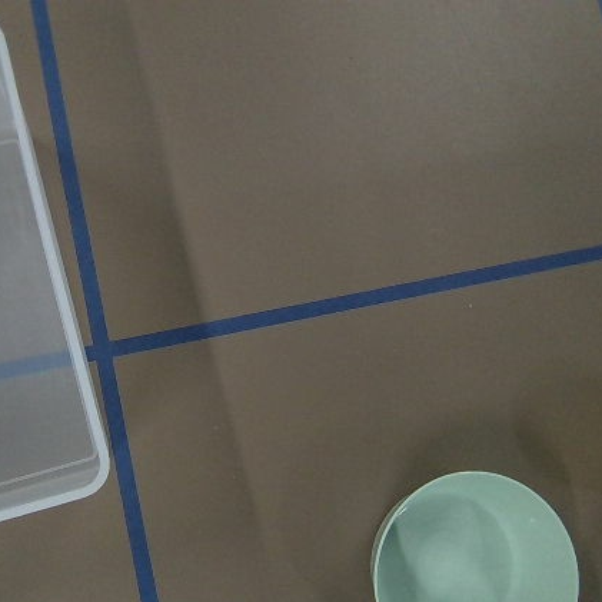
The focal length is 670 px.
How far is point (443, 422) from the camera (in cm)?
42.5
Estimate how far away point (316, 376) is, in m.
0.420
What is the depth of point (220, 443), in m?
0.408
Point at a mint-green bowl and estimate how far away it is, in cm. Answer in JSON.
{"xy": [475, 568], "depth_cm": 41.4}
